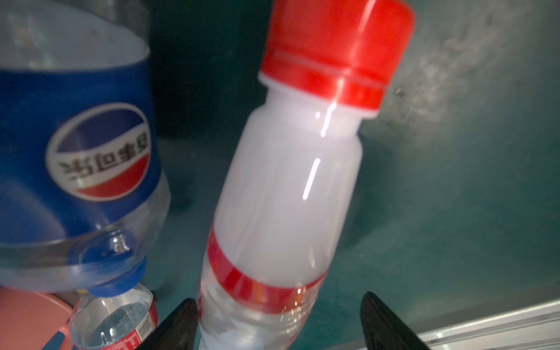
Query: the depth at the white plastic bottle @ (111, 323)?
Result: About 16.4 cm.
Query: Is the white plastic bottle @ (111, 323) sitting left or right of the fingertips?
Result: Left.
